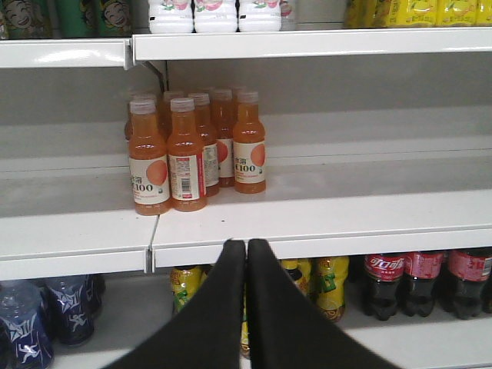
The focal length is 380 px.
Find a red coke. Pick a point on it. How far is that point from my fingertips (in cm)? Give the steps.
Where the fingertips would meet: pixel (244, 267), depth ≈ 12.0 cm
Red coke: pixel (383, 268), depth ≈ 78.7 cm
Forward = object depth - fingertip depth = 78.7 - 12.0 = 66.7 cm
Right of the fingertips ≈ 28.6 cm
Down from the fingertips ≈ 16.7 cm
Distance = √(forward² + right² + down²) = √(66.7² + 28.6² + 16.7²) = 74.5 cm
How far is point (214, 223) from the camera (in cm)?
64.2
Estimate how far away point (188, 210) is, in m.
0.679
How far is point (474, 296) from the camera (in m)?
0.807
